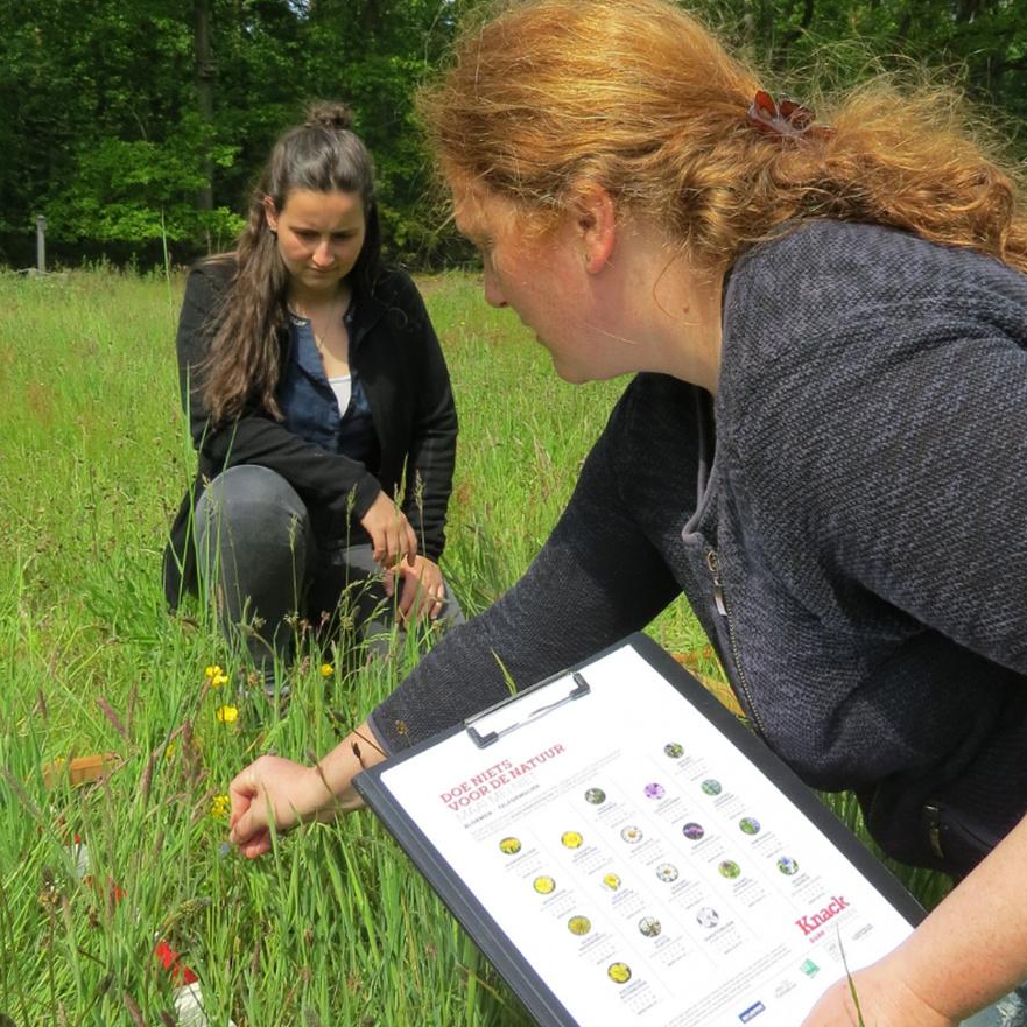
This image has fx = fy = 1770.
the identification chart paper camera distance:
41.8 inches
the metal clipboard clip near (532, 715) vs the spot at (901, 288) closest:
the spot at (901, 288)
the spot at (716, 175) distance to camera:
41.3 inches
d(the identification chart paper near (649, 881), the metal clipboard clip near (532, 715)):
5.1 inches
